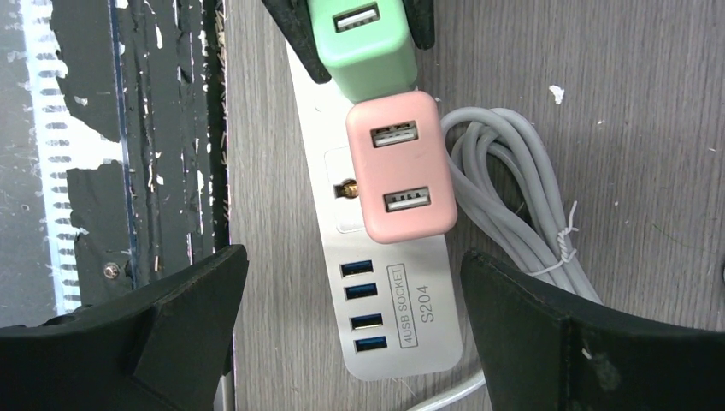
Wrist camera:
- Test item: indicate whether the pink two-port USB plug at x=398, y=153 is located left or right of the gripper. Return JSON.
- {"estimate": "right"}
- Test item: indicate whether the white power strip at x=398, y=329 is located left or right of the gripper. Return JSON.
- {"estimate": "right"}
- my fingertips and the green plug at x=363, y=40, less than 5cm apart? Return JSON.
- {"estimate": false}
